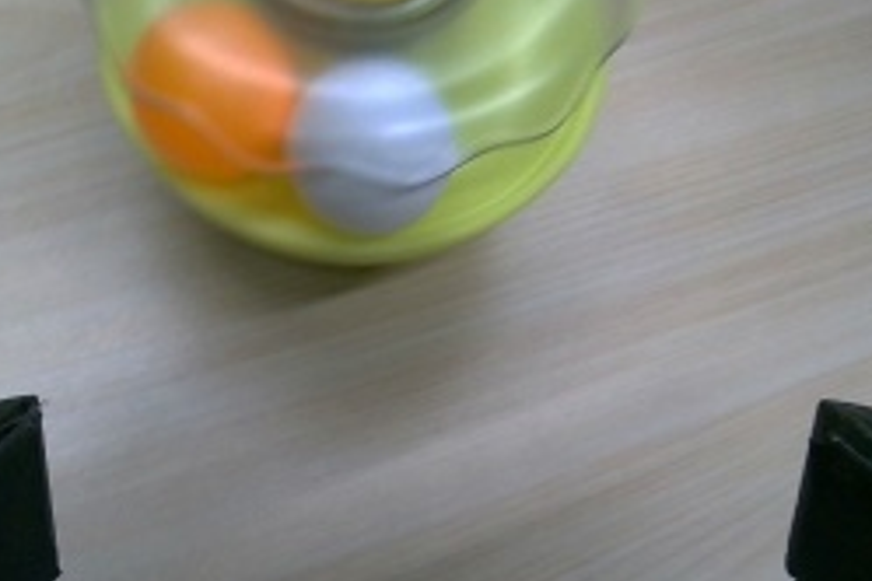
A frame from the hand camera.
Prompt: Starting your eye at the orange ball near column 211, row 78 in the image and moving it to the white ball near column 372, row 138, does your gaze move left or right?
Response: right

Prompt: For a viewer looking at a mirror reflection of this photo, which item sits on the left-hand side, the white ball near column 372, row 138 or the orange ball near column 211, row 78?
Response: the white ball

